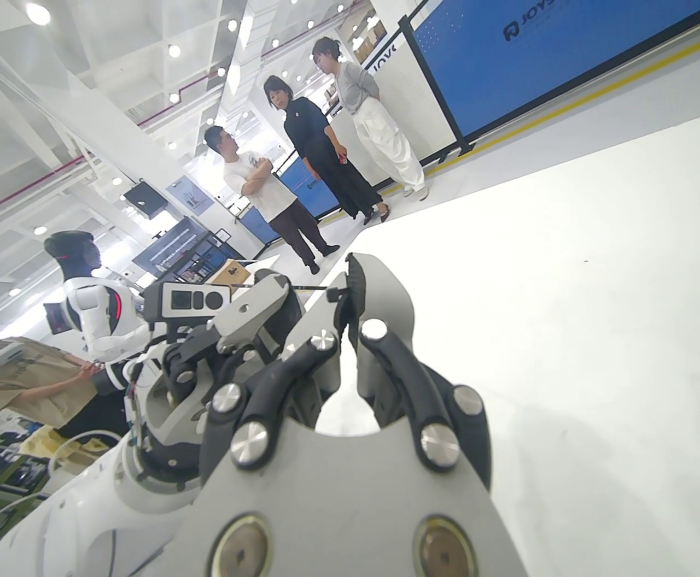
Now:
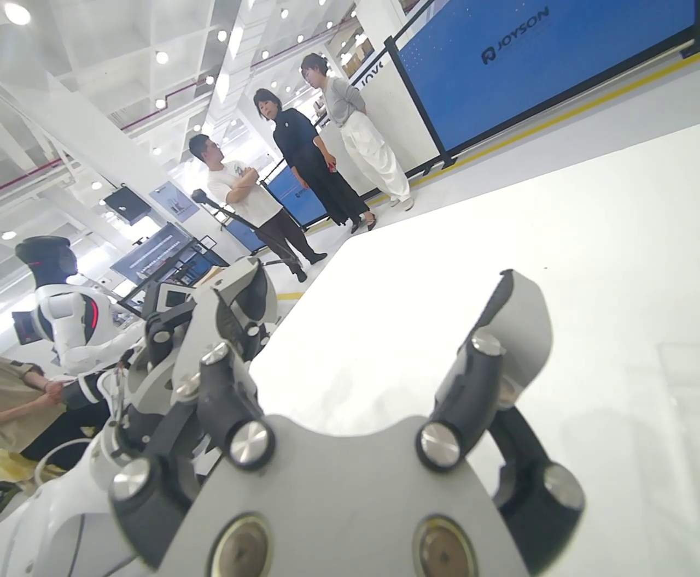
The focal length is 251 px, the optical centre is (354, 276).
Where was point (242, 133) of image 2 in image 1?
[254, 125]
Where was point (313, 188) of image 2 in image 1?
[325, 180]
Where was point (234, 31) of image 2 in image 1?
[244, 21]
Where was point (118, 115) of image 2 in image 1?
[134, 111]
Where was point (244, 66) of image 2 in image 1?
[255, 56]
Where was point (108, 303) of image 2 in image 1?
[130, 295]
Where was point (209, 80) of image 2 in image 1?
[220, 71]
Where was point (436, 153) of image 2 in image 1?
[453, 139]
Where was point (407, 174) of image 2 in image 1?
[421, 162]
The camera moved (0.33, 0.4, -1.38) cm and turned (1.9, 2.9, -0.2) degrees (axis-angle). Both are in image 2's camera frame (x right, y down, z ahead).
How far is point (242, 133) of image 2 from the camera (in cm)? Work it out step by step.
Same point in image 1: (254, 125)
Lens distortion: small
Without the rotation = (254, 125) rotated by (-1.9, -2.9, 0.2) degrees = (242, 133)
Shift in x = 242 − 242 = 0 px, too small to triangulate
Depth ≈ 466.8 cm
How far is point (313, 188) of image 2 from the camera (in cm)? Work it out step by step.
Same point in image 1: (325, 180)
Lens distortion: small
Without the rotation = (325, 180) rotated by (-1.9, -2.9, 0.2) degrees = (313, 189)
Shift in y = 189 − 188 = 1 px, too small to triangulate
Depth ≈ 250.1 cm
